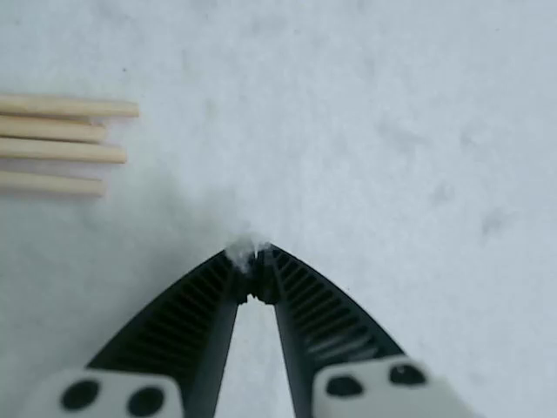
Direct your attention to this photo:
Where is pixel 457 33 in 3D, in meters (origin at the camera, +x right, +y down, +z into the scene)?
(0.077, -0.071, 0.166)

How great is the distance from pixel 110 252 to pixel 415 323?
116 millimetres

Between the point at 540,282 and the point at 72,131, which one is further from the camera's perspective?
the point at 540,282

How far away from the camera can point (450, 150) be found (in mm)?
162

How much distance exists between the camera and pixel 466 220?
163 millimetres

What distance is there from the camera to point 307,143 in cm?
14.5

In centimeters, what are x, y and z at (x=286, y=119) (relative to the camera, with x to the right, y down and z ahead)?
(0.5, -3.0, 14.3)

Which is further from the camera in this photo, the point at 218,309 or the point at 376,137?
the point at 376,137

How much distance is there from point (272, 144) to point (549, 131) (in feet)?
0.43

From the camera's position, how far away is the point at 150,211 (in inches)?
5.10

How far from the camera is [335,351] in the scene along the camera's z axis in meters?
0.09

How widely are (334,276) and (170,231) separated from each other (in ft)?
0.20

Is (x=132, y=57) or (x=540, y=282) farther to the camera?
(x=540, y=282)

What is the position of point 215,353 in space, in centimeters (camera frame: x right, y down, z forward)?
(-1.4, 3.6, 9.5)

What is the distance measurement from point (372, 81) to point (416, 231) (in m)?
0.06

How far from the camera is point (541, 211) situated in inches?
6.92

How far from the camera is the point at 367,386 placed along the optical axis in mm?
75

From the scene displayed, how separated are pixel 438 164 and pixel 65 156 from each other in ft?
0.44

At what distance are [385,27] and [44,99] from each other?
0.409 ft

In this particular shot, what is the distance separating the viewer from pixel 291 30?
0.14 metres

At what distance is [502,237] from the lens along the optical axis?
16.9 cm
